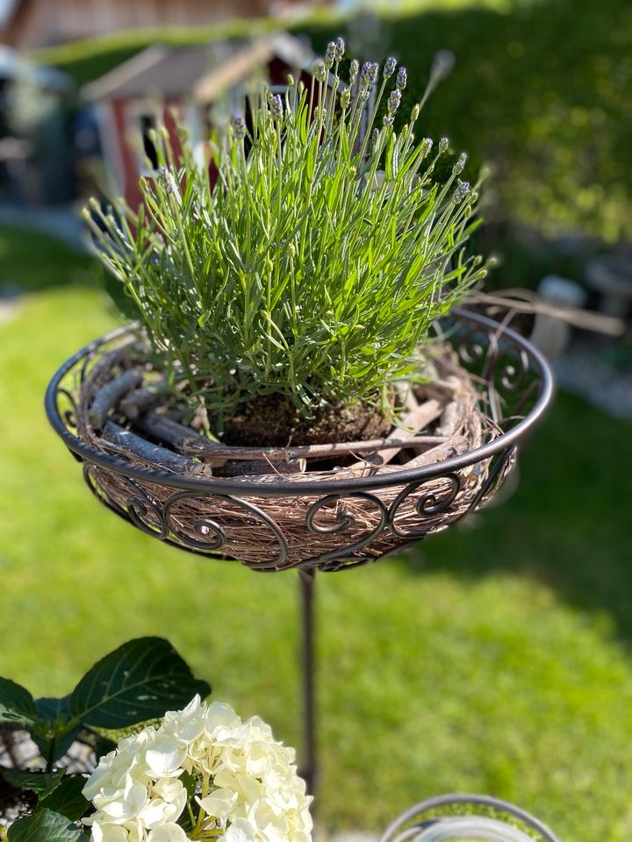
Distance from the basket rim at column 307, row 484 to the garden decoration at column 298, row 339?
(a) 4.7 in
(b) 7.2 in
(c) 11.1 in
a
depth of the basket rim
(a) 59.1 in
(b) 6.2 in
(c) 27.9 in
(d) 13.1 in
c
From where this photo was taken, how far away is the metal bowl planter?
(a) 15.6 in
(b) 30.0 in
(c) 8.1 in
b
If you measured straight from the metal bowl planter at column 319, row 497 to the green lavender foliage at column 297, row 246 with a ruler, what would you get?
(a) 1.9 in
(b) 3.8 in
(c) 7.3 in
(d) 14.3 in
c
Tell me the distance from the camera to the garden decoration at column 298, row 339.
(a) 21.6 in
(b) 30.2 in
b
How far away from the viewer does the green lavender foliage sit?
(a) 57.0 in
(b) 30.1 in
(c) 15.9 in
b
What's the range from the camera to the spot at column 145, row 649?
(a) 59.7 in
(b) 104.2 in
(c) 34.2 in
c
